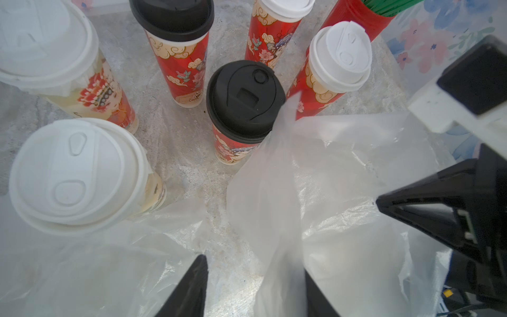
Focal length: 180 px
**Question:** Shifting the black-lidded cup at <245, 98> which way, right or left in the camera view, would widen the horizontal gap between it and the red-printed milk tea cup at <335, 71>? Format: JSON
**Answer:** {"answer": "left"}

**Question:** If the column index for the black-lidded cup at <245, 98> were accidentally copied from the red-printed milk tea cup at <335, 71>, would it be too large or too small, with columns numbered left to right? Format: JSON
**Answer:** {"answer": "too large"}

